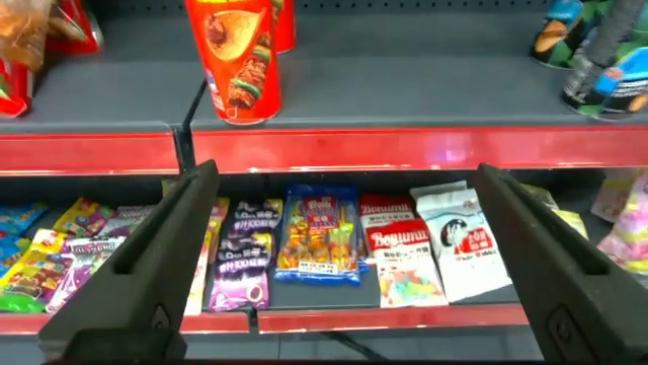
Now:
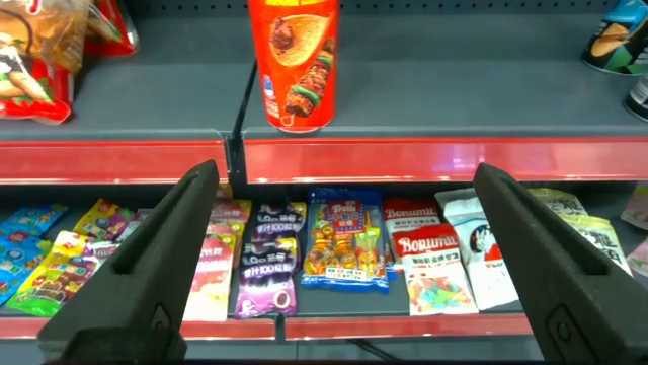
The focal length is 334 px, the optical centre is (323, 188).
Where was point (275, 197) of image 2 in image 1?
[253, 194]
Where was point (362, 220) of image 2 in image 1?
[337, 216]
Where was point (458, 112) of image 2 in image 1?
[400, 104]
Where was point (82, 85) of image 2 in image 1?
[43, 82]
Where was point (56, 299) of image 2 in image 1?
[32, 295]
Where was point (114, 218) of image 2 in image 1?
[94, 216]
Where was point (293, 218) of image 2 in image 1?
[269, 214]
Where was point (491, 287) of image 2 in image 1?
[460, 279]
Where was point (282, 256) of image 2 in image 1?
[258, 251]
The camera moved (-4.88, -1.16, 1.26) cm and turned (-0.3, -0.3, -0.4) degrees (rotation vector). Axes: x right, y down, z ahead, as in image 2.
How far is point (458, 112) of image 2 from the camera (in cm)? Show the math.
In image 1: (400, 104)
Lens distortion: small
With the camera's turn undone = (400, 104) rotated by (0.3, 0.3, 0.4) degrees = (403, 103)
Shift in x = 403 - 458 = -55 px
Pixels from centre = 403 - 323 = 80 px
Depth = (focal length * move right - pixels from centre * move ahead) / shift = (334 * (-4.88) - 80 * 1.26) / (-55) = (-1629.92 - 100.8) / (-55) = -1730.72 / (-55) = 31.5 cm
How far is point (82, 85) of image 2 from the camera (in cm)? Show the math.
In image 1: (43, 82)
Lens distortion: small
With the camera's turn undone = (43, 82) rotated by (0.3, 0.3, 0.4) degrees = (46, 79)
Shift in x = 46 - 82 = -36 px
Pixels from centre = 46 - 323 = -277 px
Depth = (focal length * move right - pixels from centre * move ahead) / shift = (334 * (-4.88) - (-277) * 1.26) / (-36) = (-1629.92 - (-349.02)) / (-36) = -1280.9 / (-36) = 35.6 cm
